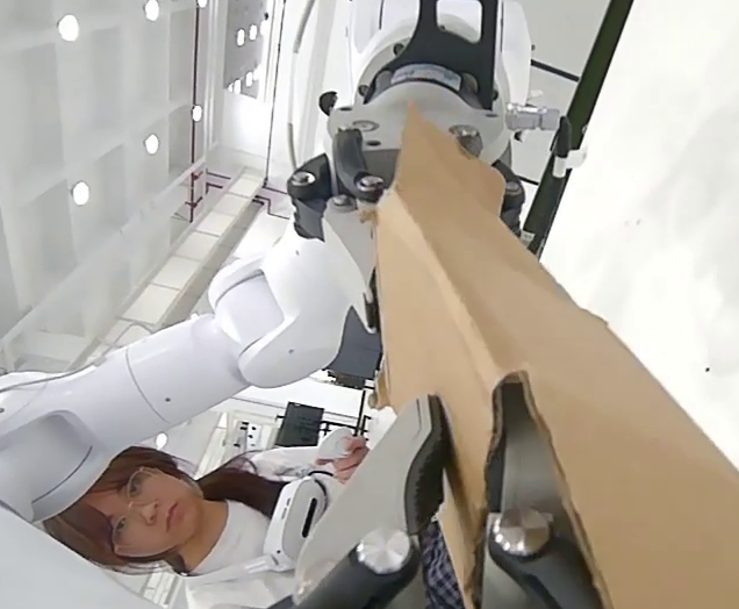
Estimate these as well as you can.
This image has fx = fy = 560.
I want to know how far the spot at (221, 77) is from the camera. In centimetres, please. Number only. 639.9
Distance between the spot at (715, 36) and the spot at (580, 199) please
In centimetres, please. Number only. 23.2
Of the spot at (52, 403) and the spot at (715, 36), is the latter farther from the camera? Nope
